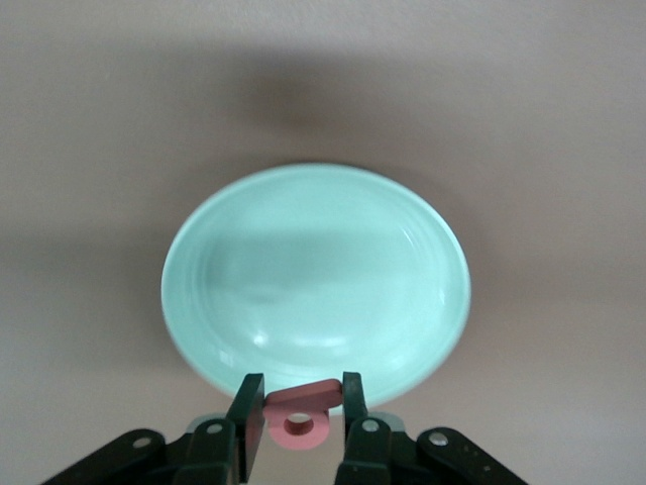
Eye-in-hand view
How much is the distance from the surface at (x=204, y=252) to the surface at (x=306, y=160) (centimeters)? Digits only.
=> 8.6
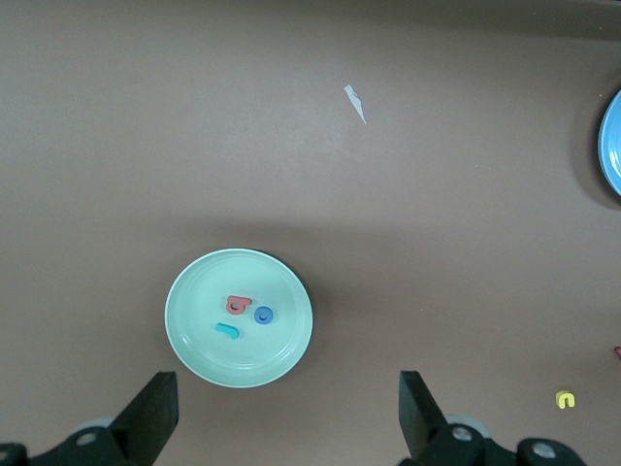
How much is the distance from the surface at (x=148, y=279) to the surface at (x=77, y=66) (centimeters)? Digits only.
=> 28.7
